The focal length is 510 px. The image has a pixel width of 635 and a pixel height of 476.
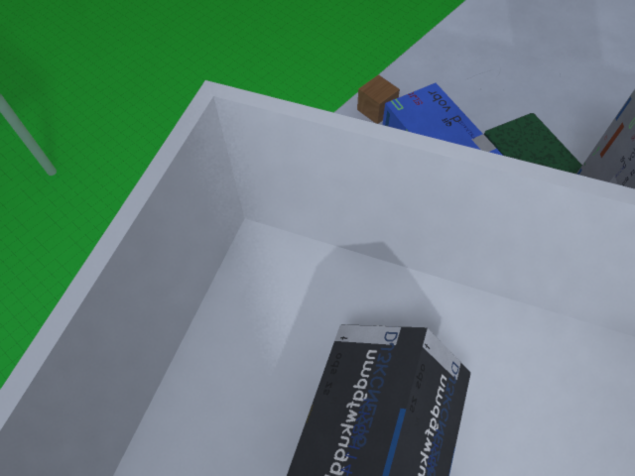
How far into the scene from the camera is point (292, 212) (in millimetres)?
478

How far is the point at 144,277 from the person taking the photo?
35.6 cm

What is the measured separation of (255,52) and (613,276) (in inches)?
66.86

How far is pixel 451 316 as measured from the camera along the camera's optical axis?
464mm

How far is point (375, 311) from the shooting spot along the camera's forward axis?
1.533 ft

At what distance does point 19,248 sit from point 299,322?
130.0cm

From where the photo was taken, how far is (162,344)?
1.370 feet

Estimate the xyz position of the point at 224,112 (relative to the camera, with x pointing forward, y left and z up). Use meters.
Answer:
(0.389, 0.071, 0.095)

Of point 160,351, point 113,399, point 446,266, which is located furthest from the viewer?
point 446,266

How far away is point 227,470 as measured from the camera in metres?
0.402

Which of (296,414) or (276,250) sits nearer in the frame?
(296,414)

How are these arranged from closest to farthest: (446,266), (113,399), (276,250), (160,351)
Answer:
1. (113,399)
2. (160,351)
3. (446,266)
4. (276,250)

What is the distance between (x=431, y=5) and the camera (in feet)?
6.521

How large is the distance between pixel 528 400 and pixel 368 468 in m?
0.183

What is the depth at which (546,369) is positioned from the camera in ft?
1.438

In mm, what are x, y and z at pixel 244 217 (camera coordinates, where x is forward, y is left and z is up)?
(520, 74, 21)

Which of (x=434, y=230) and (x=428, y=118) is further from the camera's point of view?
(x=428, y=118)

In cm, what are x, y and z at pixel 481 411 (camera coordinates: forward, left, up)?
(42.2, -13.5, -14.3)

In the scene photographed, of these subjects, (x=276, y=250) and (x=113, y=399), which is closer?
(x=113, y=399)

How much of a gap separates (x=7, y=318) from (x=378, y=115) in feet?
4.037

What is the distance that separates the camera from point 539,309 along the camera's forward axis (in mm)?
466

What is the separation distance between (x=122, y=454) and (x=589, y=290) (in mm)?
399

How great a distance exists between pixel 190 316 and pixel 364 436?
20.2 centimetres
